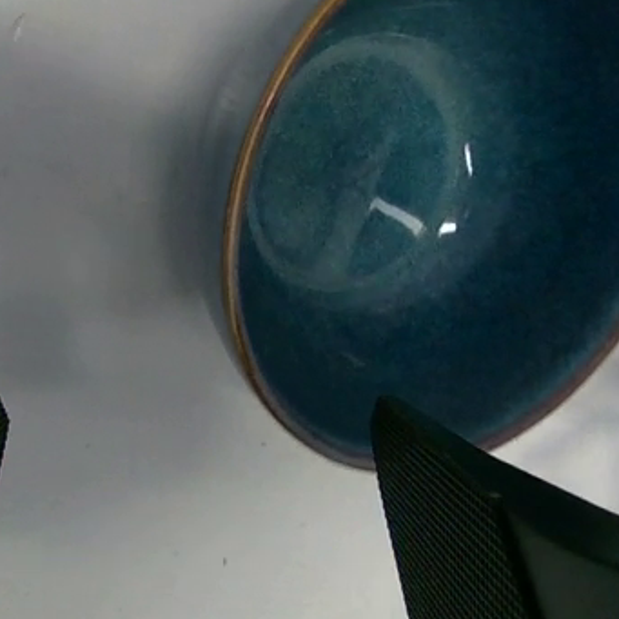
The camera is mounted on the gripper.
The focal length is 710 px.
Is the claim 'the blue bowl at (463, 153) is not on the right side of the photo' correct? no
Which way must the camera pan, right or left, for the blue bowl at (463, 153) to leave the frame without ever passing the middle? left
